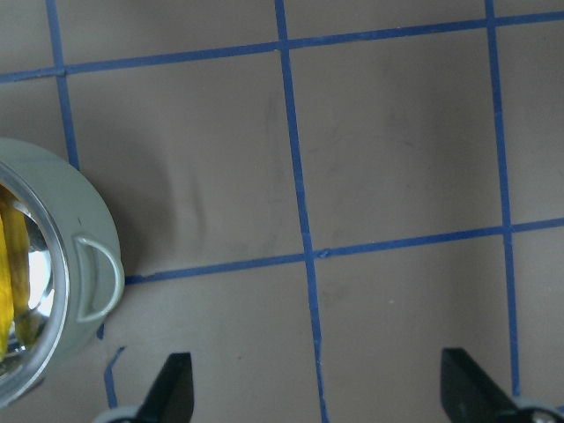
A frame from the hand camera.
So how far away from us is the surface at [344, 125] in this picture?
=> 17.9 in
Quick check: how far is the surface at [72, 99] from the surface at [367, 371]?
=> 17.7 in
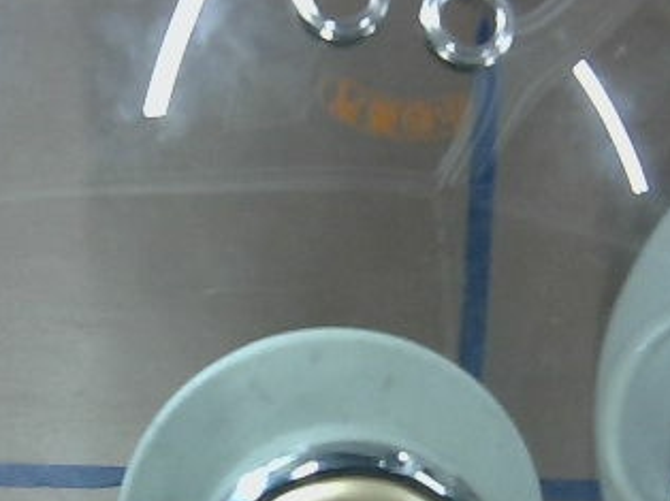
So how far away from us is the surface at [282, 389] in this picture?
=> 6.0 in
Quick check: how far is the surface at [359, 418] from the surface at [282, 389]?
=> 0.5 in
